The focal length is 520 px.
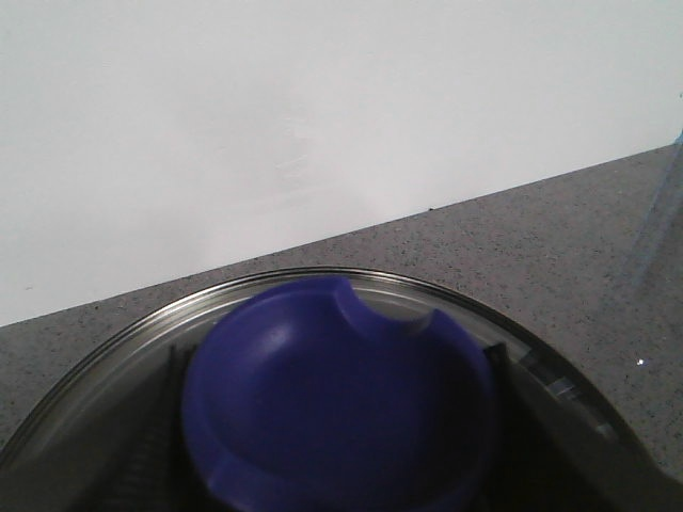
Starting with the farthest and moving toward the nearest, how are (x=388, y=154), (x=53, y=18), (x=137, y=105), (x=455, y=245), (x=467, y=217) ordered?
1. (x=467, y=217)
2. (x=455, y=245)
3. (x=388, y=154)
4. (x=137, y=105)
5. (x=53, y=18)

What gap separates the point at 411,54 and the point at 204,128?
0.512 feet

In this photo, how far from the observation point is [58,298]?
0.37 m

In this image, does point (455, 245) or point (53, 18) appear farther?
point (455, 245)

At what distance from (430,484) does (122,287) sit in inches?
13.53

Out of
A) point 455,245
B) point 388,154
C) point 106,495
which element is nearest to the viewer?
point 106,495

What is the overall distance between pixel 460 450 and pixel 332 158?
32.3cm

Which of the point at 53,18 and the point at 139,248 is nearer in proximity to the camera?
the point at 53,18

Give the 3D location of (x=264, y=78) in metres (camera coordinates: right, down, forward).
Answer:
(-0.050, -0.100, 0.339)

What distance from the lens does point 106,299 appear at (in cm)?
38.4

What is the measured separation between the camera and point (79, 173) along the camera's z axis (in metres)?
0.32

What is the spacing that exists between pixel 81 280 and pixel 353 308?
1.040 feet

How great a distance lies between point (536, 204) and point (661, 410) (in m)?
0.22

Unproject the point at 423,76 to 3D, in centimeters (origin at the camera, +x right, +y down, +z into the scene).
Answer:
(6.0, -11.8, 39.4)

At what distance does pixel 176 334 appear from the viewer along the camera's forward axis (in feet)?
0.58

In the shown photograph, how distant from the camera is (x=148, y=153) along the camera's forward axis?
13.08 inches

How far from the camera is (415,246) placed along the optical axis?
0.45m

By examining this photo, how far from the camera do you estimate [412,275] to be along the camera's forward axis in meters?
0.42

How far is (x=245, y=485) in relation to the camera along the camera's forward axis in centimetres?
8.0

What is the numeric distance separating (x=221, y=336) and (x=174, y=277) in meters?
0.32

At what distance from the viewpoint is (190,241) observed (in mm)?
385

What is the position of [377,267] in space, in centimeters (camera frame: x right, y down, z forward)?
(2.8, 2.6, 42.5)

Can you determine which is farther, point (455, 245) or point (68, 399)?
point (455, 245)
